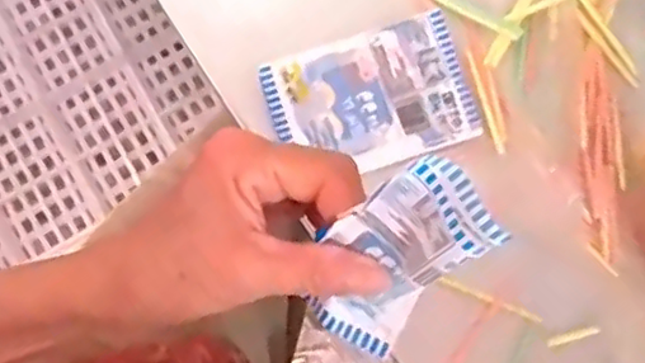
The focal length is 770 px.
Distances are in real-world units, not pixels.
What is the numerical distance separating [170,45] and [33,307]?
1.636 feet

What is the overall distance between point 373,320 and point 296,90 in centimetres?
13.9

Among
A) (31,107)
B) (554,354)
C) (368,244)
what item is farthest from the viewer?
(31,107)

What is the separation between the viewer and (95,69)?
779 millimetres

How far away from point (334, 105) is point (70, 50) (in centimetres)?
45.9

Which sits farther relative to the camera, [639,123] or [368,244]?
[639,123]

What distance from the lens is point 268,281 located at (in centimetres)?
30.6

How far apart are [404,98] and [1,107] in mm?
501

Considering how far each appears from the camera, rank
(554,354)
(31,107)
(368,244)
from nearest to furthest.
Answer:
(368,244) → (554,354) → (31,107)

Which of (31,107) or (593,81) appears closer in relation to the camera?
(593,81)

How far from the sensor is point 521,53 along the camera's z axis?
0.42m

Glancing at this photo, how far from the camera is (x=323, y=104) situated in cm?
41.6

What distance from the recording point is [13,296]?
0.32 meters

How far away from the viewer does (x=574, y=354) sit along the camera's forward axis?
0.41 metres

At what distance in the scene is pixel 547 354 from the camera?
40.5cm

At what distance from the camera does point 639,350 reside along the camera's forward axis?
15.85 inches

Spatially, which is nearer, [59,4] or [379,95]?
[379,95]

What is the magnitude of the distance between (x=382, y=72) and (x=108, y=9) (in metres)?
0.46

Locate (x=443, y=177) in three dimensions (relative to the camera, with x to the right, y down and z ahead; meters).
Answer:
(0.042, -0.002, 0.274)

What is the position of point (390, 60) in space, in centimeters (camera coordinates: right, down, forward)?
(3.7, -6.6, 42.2)

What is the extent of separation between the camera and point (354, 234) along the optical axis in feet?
0.99

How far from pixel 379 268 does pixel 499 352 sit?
13.2cm

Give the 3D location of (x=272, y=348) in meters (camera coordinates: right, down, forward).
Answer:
(-0.038, 0.126, 0.590)
